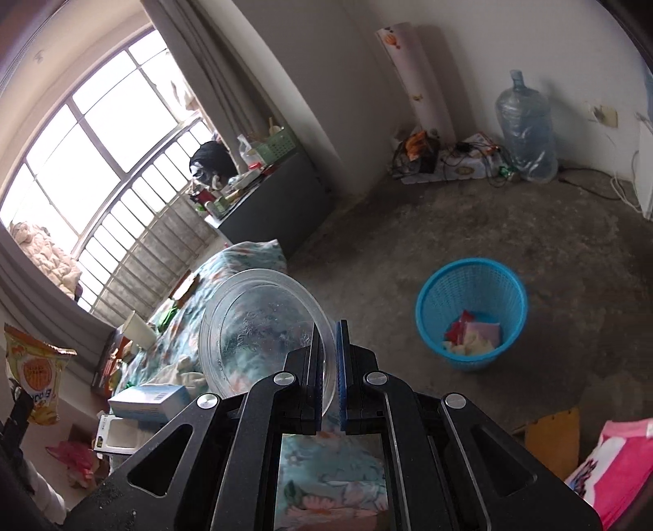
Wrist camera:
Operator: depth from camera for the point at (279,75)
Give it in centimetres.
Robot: 90.9 centimetres
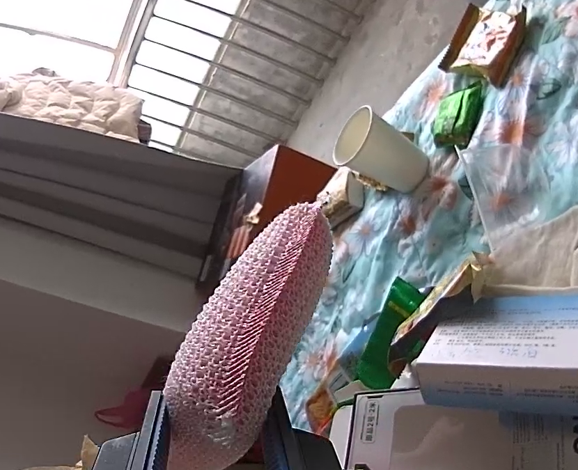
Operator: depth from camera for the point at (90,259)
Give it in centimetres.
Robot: 143.1 centimetres
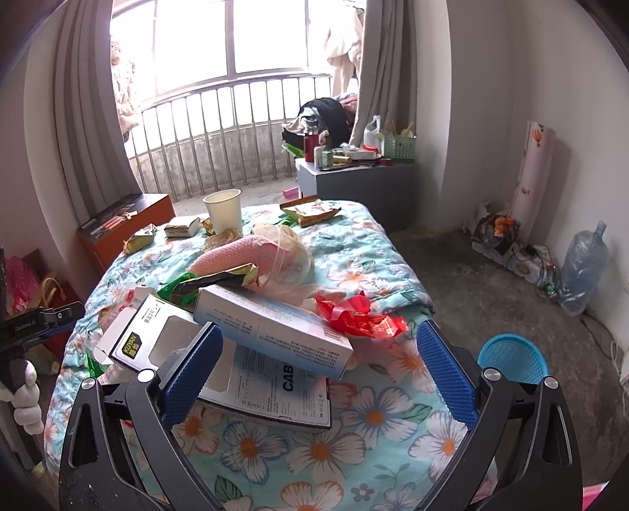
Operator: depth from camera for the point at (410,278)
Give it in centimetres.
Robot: 33.1 centimetres
